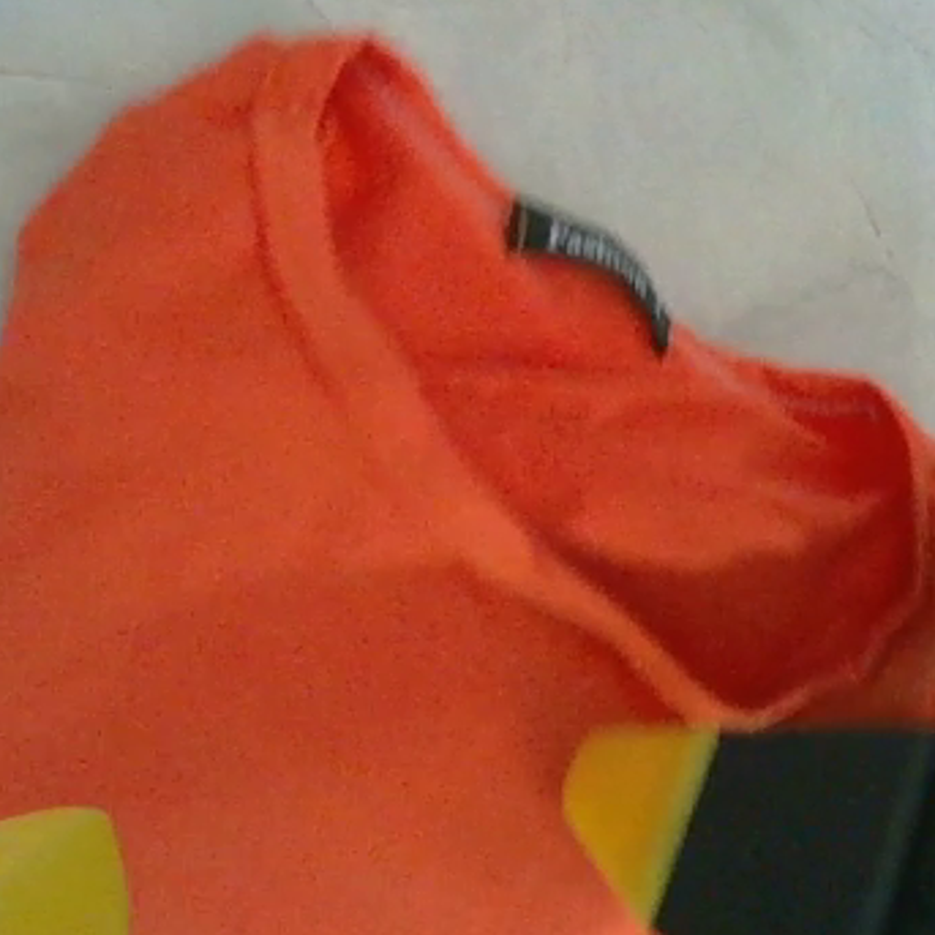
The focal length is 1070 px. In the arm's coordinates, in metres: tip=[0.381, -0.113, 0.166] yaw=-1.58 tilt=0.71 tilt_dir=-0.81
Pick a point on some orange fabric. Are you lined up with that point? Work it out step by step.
Orange fabric: at (342, 511)
Spot straight below the gripper: (210, 663)
Error right in the image ≈ 0.025 m
Error up in the image ≈ 0.027 m
Image right, in the arm's axes = (cos(yaw), sin(yaw)) = (cos(-1.58), sin(-1.58)) = (-0.009, -1.000)
Image up, in the arm's axes = (-sin(yaw), cos(yaw)) = (1.000, -0.009)
Move = error right × image right + error up × image up = 0.025 × (-0.009, -1.000) + 0.027 × (1.000, -0.009) = (0.027, -0.025) m
Target = tip + move = (0.381, -0.113) + (0.027, -0.025) = (0.408, -0.138) m
Length of the move = √(0.027² + (-0.025)²) = 0.037 m
Lined up (within 0.02 m)? 0.037 ≥ 0.02, so no
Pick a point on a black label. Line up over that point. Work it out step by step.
Black label: at (538, 230)
Spot straight below the gripper: (210, 663)
Error right in the image ≈ 0.072 m
Error up in the image ≈ 0.088 m
Image right, in the arm's axes = (cos(yaw), sin(yaw)) = (cos(-1.58), sin(-1.58)) = (-0.009, -1.000)
Image up, in the arm's axes = (-sin(yaw), cos(yaw)) = (1.000, -0.009)
Move = error right × image right + error up × image up = 0.072 × (-0.009, -1.000) + 0.088 × (1.000, -0.009) = (0.087, -0.073) m
Target = tip + move = (0.381, -0.113) + (0.087, -0.073) = (0.468, -0.186) m
Length of the move = √(0.087² + (-0.073)²) = 0.114 m
Lined up before moving (within 0.02 m)? 0.114 ≥ 0.02, so no
